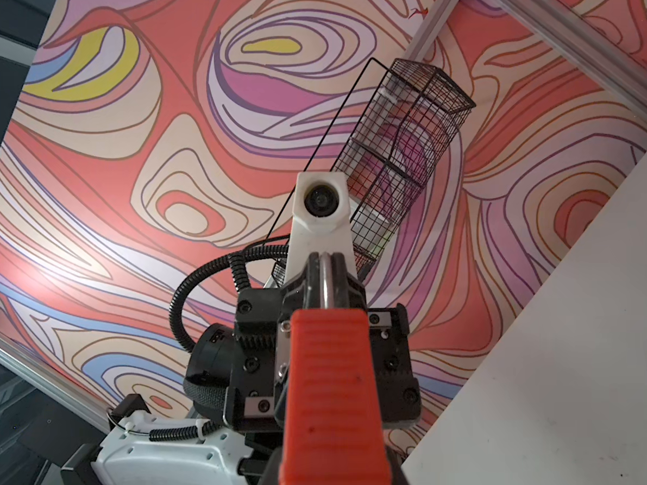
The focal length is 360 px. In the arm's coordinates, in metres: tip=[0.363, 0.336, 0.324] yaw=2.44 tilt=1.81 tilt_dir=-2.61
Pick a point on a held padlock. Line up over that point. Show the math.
Held padlock: at (335, 418)
Going straight down, the gripper lands: below the picture
Offset right in the picture ~ 0.017 m
Offset up in the picture ~ -0.014 m (measured in the arm's xy plane; from this camera angle, the point appears above the landing spot)
Picture right, in the arm's axes = (cos(yaw), sin(yaw)) = (cos(2.44), sin(2.44)) = (-0.764, 0.645)
Picture up, in the arm's axes = (-sin(yaw), cos(yaw)) = (-0.645, -0.764)
Move = offset right * picture right + offset up * picture up = 0.017 * (-0.764, 0.645) + (-0.014) * (-0.645, -0.764) = (-0.004, 0.022) m
Target = tip + move = (0.363, 0.336) + (-0.004, 0.022) = (0.359, 0.358) m
Length of the move = sqrt((-0.004)**2 + 0.022**2) = 0.022 m
Lined up to begin with (within 0.02 m)? 0.022 >= 0.02, so no
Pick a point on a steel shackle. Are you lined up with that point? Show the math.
Steel shackle: at (325, 292)
Going straight down, the gripper lands: below the picture
Offset right in the picture ~ 0.030 m
Offset up in the picture ~ 0.041 m
Picture right, in the arm's axes = (cos(yaw), sin(yaw)) = (cos(2.44), sin(2.44)) = (-0.764, 0.645)
Picture up, in the arm's axes = (-sin(yaw), cos(yaw)) = (-0.645, -0.764)
Move = offset right * picture right + offset up * picture up = 0.030 * (-0.764, 0.645) + 0.041 * (-0.645, -0.764) = (-0.049, -0.012) m
Target = tip + move = (0.363, 0.336) + (-0.049, -0.012) = (0.314, 0.324) m
Length of the move = sqrt((-0.049)**2 + (-0.012)**2) = 0.050 m
Lined up (within 0.02 m)? 0.050 >= 0.02, so no
